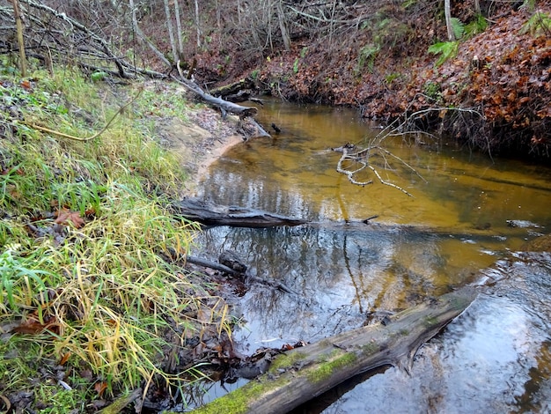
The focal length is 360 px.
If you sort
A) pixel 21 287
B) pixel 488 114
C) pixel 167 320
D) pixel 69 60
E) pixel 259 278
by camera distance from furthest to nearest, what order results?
pixel 488 114 > pixel 69 60 > pixel 259 278 > pixel 167 320 > pixel 21 287

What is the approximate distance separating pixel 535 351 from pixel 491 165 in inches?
227

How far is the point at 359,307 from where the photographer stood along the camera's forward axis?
3.69 metres

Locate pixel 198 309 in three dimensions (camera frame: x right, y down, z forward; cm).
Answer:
(-66, 88, 313)

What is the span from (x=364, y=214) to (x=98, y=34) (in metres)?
6.09

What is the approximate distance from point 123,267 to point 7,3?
20.4ft

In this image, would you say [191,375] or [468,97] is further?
[468,97]

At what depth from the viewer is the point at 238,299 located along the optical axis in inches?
143

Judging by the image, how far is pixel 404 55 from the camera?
13523 mm

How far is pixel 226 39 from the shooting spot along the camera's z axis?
2309cm

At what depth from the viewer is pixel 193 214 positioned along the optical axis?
4.81m

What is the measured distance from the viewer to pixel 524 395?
2758mm

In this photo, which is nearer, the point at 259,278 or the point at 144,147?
the point at 259,278

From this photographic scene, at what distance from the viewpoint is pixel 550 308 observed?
143 inches

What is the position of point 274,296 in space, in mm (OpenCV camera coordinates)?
(-14, 917, 3734)

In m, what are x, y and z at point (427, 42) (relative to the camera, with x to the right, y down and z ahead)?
(5.39, -5.83, 12.91)

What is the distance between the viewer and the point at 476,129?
841cm

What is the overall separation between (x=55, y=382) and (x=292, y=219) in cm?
340

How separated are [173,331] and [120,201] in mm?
1497

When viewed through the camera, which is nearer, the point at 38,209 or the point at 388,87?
the point at 38,209

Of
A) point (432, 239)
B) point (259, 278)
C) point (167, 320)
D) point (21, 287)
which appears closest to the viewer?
point (21, 287)

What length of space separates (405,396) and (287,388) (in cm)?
99

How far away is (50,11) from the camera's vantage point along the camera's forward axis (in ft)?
17.6
